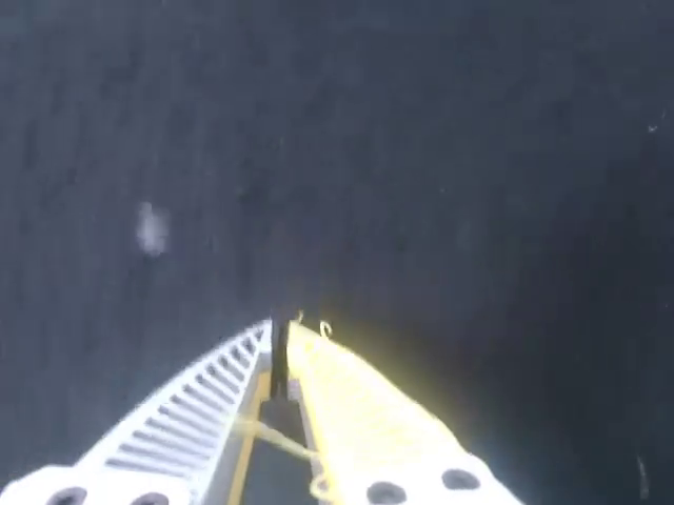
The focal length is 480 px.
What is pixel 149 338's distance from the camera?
0.163 m

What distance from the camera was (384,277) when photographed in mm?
160

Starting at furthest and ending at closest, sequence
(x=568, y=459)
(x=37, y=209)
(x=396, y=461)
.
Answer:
(x=37, y=209), (x=568, y=459), (x=396, y=461)

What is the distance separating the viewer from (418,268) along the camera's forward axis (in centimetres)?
16.0

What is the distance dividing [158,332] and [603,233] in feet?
0.499

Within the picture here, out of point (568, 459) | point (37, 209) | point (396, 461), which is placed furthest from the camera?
point (37, 209)

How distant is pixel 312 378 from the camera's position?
0.336 feet

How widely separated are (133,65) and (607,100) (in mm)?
175

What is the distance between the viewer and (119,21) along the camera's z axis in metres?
0.191

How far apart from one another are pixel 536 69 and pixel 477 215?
0.060 metres

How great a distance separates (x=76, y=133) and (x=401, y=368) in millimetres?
147

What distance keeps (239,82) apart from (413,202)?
0.080m

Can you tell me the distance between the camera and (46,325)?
0.548ft

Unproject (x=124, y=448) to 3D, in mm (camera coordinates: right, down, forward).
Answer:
(-33, 34, 80)

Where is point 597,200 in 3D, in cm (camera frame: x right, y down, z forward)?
(9.1, -1.5, 16.1)

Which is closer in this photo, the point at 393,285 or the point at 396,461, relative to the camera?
the point at 396,461

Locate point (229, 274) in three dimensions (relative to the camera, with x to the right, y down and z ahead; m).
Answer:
(-0.033, 0.010, 0.166)

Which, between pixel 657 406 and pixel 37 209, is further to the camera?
pixel 37 209

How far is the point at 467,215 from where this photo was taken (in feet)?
0.534

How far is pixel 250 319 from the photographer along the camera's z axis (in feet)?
0.530

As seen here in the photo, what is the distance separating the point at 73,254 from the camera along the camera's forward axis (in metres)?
0.172

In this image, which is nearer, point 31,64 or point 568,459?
point 568,459

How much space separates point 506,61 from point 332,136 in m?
0.069
